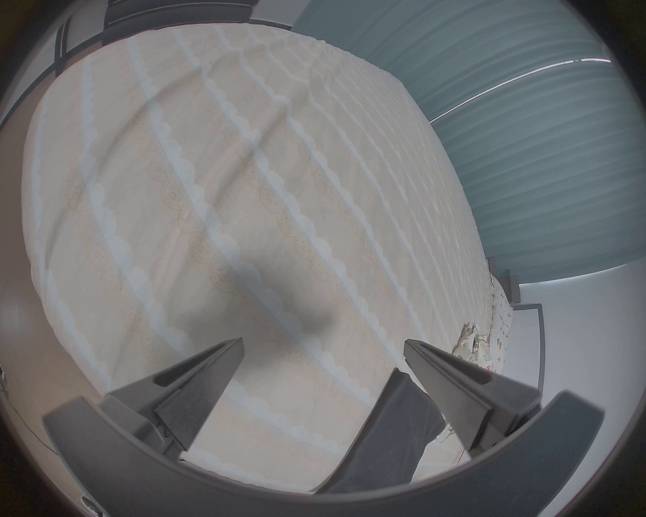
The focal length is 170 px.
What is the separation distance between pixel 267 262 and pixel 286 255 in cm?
1.9

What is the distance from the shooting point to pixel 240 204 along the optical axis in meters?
0.141

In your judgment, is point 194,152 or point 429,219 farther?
point 429,219

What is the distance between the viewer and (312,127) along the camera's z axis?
0.672ft

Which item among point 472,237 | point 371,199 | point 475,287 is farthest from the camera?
point 472,237

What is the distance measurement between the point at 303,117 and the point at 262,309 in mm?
245

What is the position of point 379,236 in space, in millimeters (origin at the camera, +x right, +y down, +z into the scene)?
(83, -31, 243)

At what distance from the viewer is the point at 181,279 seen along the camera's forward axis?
0.352 ft

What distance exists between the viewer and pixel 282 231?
161 millimetres

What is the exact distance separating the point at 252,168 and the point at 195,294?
0.406 ft

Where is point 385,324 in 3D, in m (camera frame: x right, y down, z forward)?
(0.087, 0.090, 0.223)

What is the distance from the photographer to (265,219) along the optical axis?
0.154 meters

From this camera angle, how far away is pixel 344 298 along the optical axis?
19.0 centimetres

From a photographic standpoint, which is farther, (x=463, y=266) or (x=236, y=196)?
(x=463, y=266)

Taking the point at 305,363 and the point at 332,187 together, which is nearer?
the point at 305,363

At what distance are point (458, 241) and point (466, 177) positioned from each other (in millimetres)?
1024

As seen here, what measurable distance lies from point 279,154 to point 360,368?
10.34 inches

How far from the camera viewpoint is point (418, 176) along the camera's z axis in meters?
0.384

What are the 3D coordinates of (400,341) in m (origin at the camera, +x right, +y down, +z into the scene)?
(0.121, 0.127, 0.240)

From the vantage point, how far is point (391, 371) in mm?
219

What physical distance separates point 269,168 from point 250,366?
7.27 inches

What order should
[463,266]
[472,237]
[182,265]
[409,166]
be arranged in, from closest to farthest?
[182,265]
[409,166]
[463,266]
[472,237]

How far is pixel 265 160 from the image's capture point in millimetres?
160
